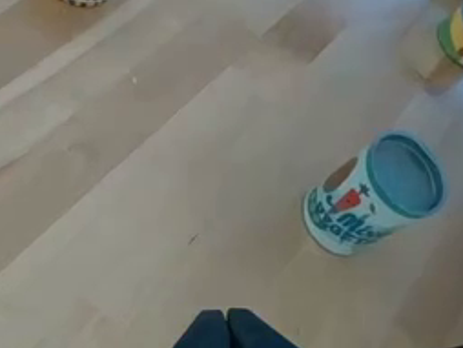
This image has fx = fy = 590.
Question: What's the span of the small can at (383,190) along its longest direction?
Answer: It measures roughly 102 millimeters.

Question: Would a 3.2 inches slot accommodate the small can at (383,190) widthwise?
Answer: yes

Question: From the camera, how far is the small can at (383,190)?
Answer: Roughly 397 millimeters from the viewpoint.

